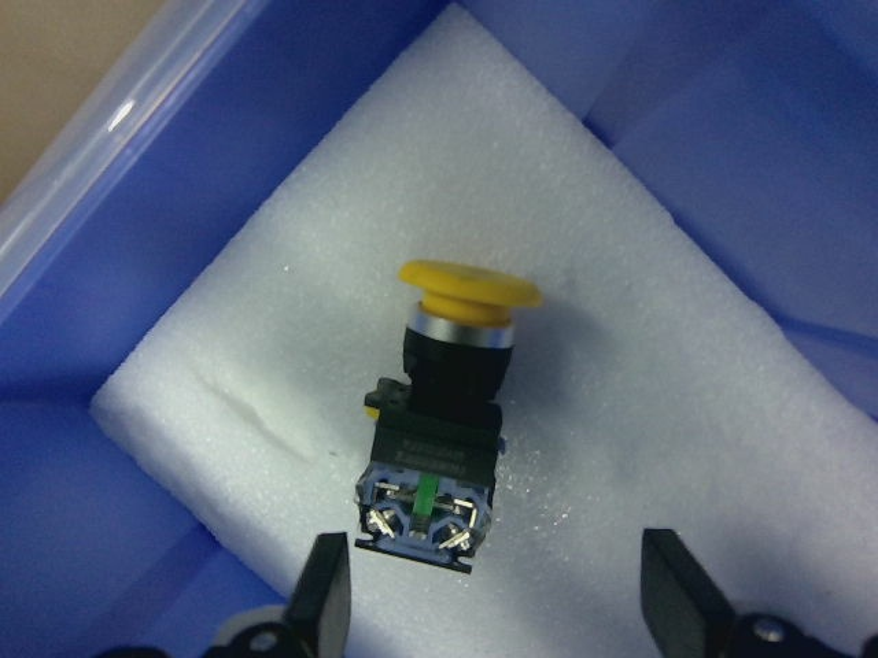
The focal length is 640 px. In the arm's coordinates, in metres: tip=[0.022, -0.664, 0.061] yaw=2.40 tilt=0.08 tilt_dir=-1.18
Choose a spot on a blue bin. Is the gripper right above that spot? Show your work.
Blue bin: pixel (738, 106)
Where the gripper would land: (492, 512)
Offset right in the image ≈ 0.042 m
Offset up in the image ≈ 0.098 m
Image right, in the arm's axes = (cos(yaw), sin(yaw)) = (cos(2.40), sin(2.40)) = (-0.737, 0.675)
Image up, in the arm's axes = (-sin(yaw), cos(yaw)) = (-0.675, -0.737)
Move = offset right × image right + offset up × image up = 0.042 × (-0.737, 0.675) + 0.098 × (-0.675, -0.737) = (-0.097, -0.044) m
New position = tip + move = (0.022, -0.664) + (-0.097, -0.044) = (-0.075, -0.708) m
Distance to move = √((-0.097)² + (-0.044)²) = 0.107 m
Lined up (within 0.02 m)? 0.107 ≥ 0.02, so no
